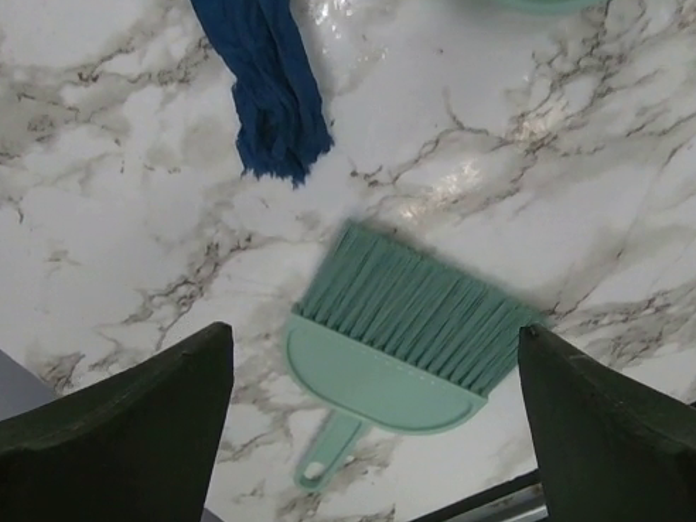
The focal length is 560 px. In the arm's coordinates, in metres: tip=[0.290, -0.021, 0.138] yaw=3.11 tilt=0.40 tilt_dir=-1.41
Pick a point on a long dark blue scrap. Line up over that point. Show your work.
Long dark blue scrap: at (262, 47)
Where the gripper would land: (408, 181)
Error right in the picture ≈ -0.055 m
Error up in the picture ≈ 0.062 m
Picture right, in the arm's axes = (cos(yaw), sin(yaw)) = (cos(3.11), sin(3.11)) = (-1.000, 0.032)
Picture up, in the arm's axes = (-sin(yaw), cos(yaw)) = (-0.032, -1.000)
Move = error right · picture right + error up · picture up = -0.055 · (-1.000, 0.032) + 0.062 · (-0.032, -1.000) = (0.053, -0.064) m
New position = tip + move = (0.290, -0.021) + (0.053, -0.064) = (0.343, -0.085) m
Length of the move = √(0.053² + (-0.064)²) = 0.083 m
Lined up already (within 0.02 m)? 0.083 ≥ 0.02, so no
